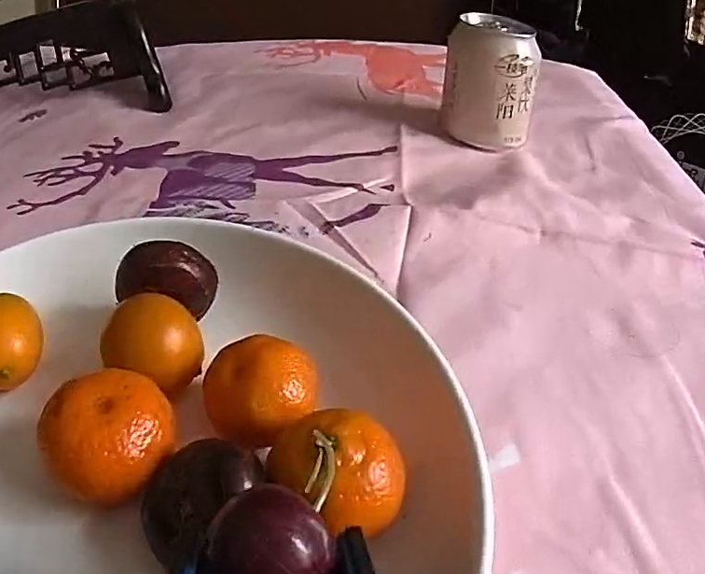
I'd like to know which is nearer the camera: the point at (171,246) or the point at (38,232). the point at (171,246)
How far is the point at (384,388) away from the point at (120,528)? about 9.9 cm
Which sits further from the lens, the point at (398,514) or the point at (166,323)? the point at (166,323)
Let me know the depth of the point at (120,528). about 16.0 cm
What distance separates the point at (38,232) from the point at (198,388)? about 15.8 cm
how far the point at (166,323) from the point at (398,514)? about 10.0 cm
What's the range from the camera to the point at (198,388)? about 20.4 cm
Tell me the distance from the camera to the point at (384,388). about 18.9 cm
